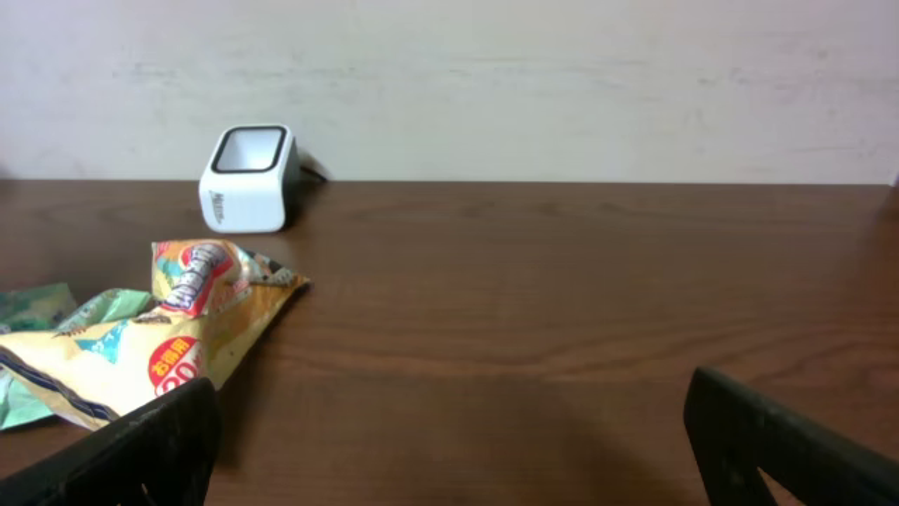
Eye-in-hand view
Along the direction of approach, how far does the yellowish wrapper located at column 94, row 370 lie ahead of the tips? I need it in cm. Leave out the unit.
10.8
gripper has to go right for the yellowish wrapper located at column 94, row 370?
no
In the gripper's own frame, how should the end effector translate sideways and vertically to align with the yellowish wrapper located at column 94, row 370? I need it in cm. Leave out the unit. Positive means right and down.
-17.6, 7.7
